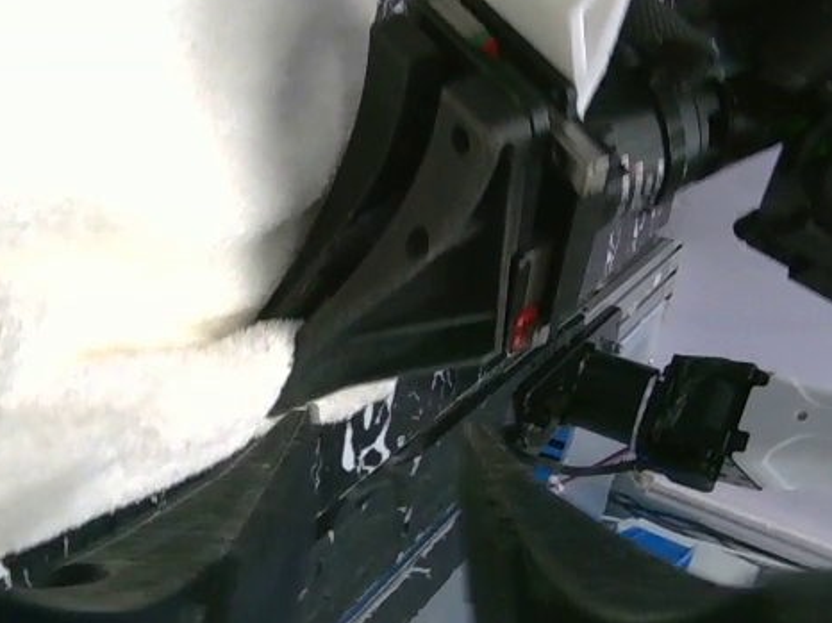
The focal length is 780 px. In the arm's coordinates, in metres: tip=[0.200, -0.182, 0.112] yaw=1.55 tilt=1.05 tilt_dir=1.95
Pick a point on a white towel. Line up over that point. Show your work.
White towel: pixel (97, 72)
Spot straight below the gripper: (108, 306)
Offset right in the picture ≈ 0.013 m
Offset up in the picture ≈ 0.052 m
Picture right, in the arm's axes = (cos(yaw), sin(yaw)) = (cos(1.55), sin(1.55)) = (0.021, 1.000)
Picture up, in the arm's axes = (-sin(yaw), cos(yaw)) = (-1.000, 0.021)
Move = offset right * picture right + offset up * picture up = 0.013 * (0.021, 1.000) + 0.052 * (-1.000, 0.021) = (-0.052, 0.014) m
Goal = tip + move = (0.200, -0.182) + (-0.052, 0.014) = (0.148, -0.168) m
Distance to move = sqrt((-0.052)^2 + 0.014^2) = 0.054 m
Lined up already (within 0.02 m)? 0.054 >= 0.02, so no
